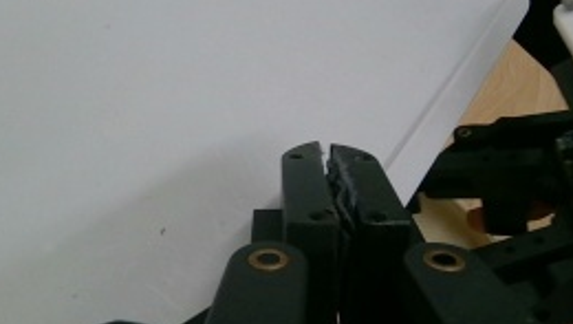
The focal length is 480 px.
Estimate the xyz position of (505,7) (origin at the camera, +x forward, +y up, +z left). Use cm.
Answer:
(18.6, 5.9, -8.4)

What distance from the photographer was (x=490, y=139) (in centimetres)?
21.0

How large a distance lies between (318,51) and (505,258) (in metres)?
0.10

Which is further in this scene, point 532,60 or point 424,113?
point 532,60

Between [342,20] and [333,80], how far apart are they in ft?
0.08

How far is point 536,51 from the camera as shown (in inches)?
20.47

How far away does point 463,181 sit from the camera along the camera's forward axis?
21.1cm

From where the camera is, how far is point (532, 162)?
0.20 m

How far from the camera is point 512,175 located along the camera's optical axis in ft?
0.66

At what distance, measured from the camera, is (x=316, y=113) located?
13.8 cm

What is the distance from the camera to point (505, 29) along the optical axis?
0.590 ft

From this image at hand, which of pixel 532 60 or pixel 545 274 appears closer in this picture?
pixel 545 274

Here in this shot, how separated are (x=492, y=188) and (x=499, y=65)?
319mm

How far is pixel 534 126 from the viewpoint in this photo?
20.2 centimetres

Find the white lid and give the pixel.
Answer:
(87, 113)

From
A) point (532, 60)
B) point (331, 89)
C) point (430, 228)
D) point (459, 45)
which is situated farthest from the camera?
point (532, 60)

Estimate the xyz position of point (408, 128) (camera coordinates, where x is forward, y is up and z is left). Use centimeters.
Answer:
(14.3, 1.0, -3.6)

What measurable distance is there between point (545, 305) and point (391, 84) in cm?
8.6
